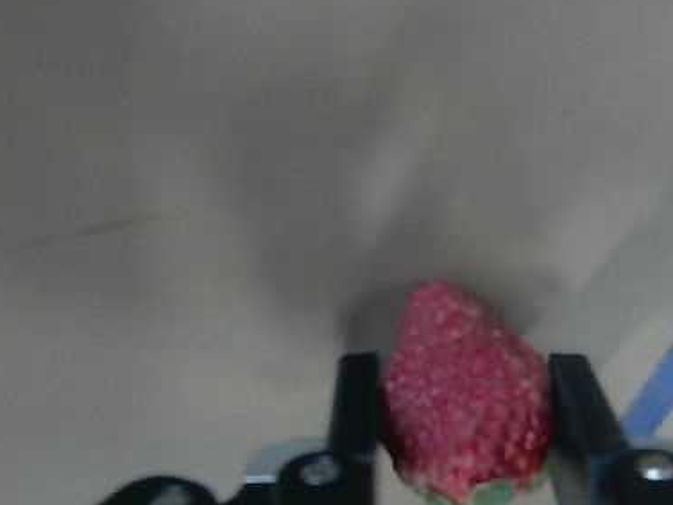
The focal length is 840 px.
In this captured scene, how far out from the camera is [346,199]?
127 millimetres

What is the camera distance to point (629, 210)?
13.2cm

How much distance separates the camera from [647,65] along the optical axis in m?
0.113

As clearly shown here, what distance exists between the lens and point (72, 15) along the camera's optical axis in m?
0.104

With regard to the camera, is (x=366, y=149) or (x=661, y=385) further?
(x=661, y=385)

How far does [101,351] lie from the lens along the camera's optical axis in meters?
0.148

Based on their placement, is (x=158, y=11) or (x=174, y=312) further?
(x=174, y=312)

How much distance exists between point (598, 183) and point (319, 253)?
45 millimetres

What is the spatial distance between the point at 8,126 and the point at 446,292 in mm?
70

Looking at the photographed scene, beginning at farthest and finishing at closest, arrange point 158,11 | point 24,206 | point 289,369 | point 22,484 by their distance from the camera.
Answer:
1. point 22,484
2. point 289,369
3. point 24,206
4. point 158,11

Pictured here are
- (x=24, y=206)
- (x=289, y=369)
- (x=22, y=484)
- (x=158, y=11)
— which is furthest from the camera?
(x=22, y=484)

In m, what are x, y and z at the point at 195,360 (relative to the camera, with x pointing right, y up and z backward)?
(-0.025, -0.019, -0.151)

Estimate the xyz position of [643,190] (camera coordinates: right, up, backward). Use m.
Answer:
(0.048, 0.010, -0.129)

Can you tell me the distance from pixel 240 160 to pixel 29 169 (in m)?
0.029

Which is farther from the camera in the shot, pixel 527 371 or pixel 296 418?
pixel 296 418

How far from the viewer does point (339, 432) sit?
127mm

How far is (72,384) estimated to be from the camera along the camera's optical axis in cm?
15.4

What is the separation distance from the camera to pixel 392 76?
11.2 cm

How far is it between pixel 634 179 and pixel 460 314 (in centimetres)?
3.5

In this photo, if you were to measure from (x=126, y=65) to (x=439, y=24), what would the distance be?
0.134 ft

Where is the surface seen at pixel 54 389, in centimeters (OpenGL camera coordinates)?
(-5.0, -2.4, -15.4)

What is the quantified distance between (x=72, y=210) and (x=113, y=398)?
0.045 meters

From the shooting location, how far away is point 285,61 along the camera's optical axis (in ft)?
0.361
